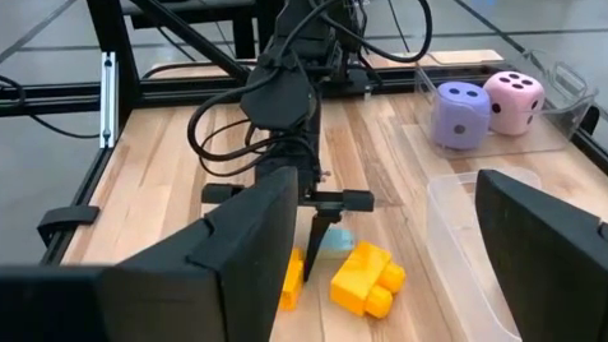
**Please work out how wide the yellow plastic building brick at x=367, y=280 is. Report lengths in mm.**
The yellow plastic building brick at x=367, y=280: about 57 mm.

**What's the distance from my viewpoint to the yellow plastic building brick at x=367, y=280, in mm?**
413 mm or so.

